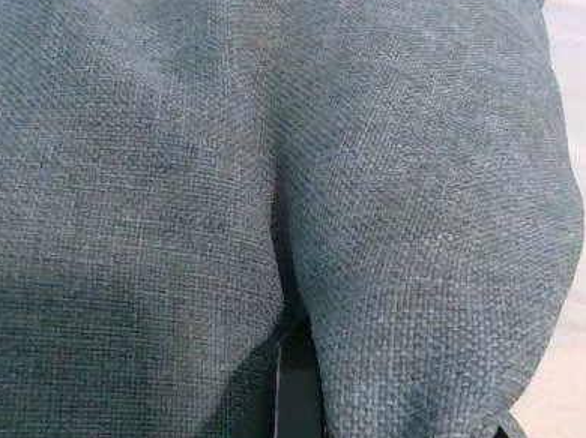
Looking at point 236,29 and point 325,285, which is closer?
point 325,285

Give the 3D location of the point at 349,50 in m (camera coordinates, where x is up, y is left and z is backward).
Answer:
(0.032, -0.011, -0.115)

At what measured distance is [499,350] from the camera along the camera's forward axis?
75 millimetres

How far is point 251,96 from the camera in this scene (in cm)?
11.5

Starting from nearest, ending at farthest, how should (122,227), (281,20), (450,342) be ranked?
(450,342)
(122,227)
(281,20)

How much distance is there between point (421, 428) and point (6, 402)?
0.06m

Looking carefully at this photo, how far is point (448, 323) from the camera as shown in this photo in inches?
3.03

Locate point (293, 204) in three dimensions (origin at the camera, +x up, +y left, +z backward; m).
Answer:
(0.002, 0.000, -0.104)

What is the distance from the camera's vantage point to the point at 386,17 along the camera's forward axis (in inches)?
4.75

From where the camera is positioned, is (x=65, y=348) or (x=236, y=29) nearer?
(x=65, y=348)

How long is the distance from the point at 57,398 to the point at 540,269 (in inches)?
2.92

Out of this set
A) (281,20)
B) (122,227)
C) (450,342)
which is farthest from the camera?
(281,20)

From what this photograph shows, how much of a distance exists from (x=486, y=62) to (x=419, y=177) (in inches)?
1.51

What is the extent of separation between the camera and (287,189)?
0.11 meters

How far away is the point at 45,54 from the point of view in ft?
0.37

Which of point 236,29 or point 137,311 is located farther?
point 236,29

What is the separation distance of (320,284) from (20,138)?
0.184 feet

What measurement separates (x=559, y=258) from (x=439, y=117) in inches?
1.22

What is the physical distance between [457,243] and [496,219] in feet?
0.03

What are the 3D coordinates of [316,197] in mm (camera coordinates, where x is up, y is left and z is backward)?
(4, -4, -100)

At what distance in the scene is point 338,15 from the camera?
0.400 ft

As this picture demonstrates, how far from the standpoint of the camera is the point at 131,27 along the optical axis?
123 mm

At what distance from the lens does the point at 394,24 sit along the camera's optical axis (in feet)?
0.39
